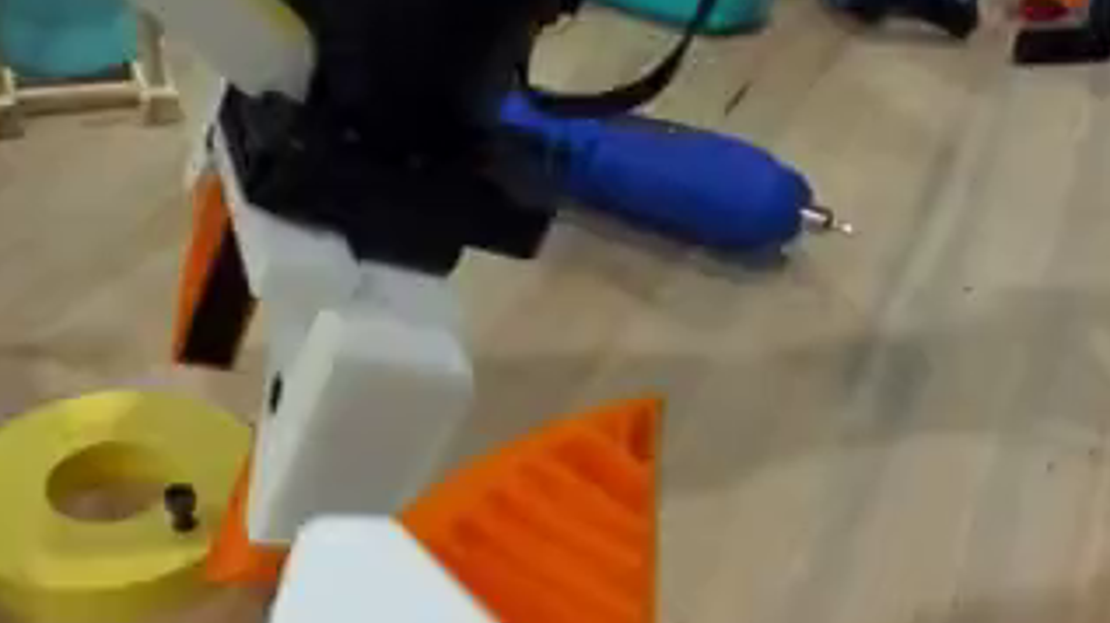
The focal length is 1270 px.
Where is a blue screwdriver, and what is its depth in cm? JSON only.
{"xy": [684, 180], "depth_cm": 53.9}
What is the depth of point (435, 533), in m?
0.158
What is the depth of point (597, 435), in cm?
17.4
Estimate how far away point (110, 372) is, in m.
0.446
